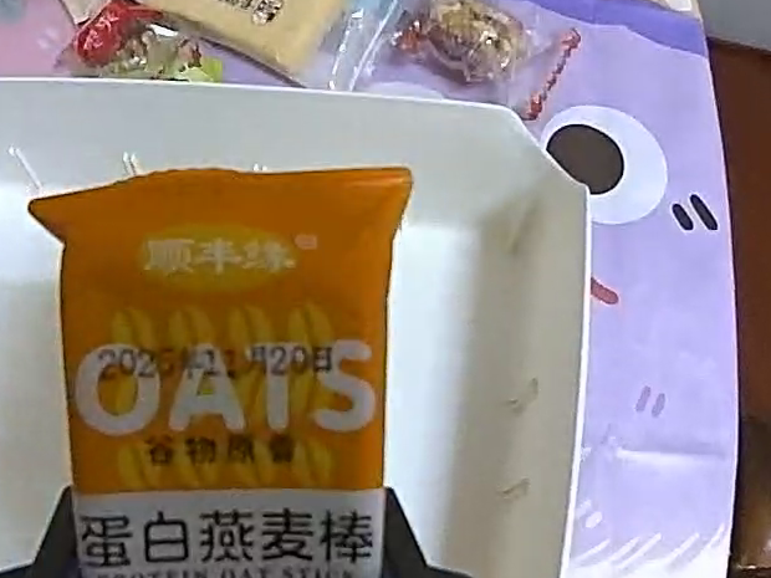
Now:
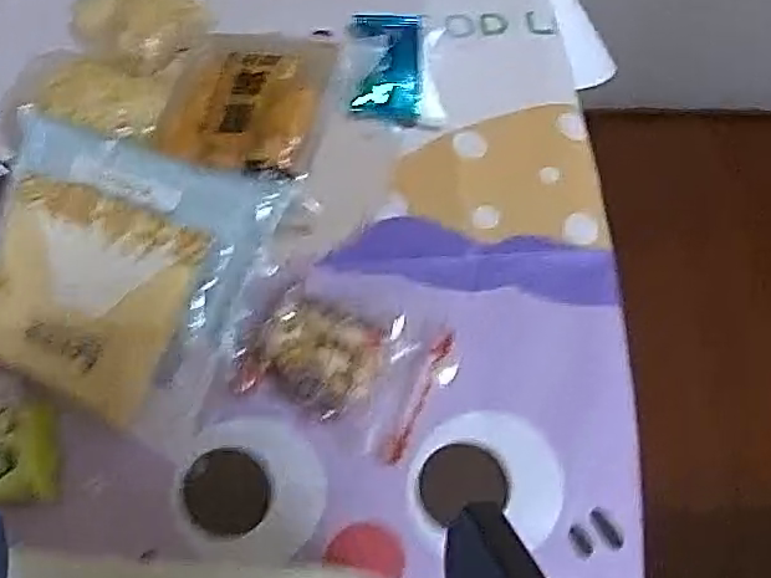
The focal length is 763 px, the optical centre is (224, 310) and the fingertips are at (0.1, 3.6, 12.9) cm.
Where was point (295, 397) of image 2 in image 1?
[448, 61]
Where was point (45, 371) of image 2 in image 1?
[225, 23]
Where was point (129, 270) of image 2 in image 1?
out of view
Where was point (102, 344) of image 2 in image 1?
[283, 3]
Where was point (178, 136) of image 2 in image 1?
out of view
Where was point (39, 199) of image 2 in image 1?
out of view
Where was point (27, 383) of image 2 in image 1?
[204, 36]
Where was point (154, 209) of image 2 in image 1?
out of view
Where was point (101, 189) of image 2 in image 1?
out of view
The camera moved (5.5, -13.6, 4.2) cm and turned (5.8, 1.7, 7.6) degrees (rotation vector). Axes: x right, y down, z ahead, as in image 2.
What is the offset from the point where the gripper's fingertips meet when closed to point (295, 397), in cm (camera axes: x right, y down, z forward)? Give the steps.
In image 1: (448, 61)
Lens distortion: too large to triangulate
Estimated depth ≈ 33.5 cm
Right of the camera = (x − centre x) × depth ÷ focal length = (295 − 224) × 33.5 ÷ 763 = 3.1 cm
Down from the camera = (y − centre y) × depth ÷ focal length = (397 − 310) × 33.5 ÷ 763 = 3.8 cm
Offset = (right, down, depth) − fingertips = (3.1, 3.8, 33.5) − (0.1, 3.6, 12.9) = (3.0, 0.2, 20.6) cm
Between the fingers? no
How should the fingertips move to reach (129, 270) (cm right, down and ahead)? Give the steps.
In image 1: out of view, so can't triangulate
Estimated depth ≈ 33.9 cm
Right of the camera = (x − centre x) × depth ÷ focal length = (129 − 224) × 33.9 ÷ 763 = -4.2 cm
Down from the camera = (y − centre y) × depth ÷ focal length = (270 − 310) × 33.9 ÷ 763 = -1.8 cm
Offset = (right, down, depth) − fingertips = (-4.2, -1.8, 33.9) − (0.1, 3.6, 12.9) = (-4.3, -5.4, 21.0) cm
Between the fingers? no
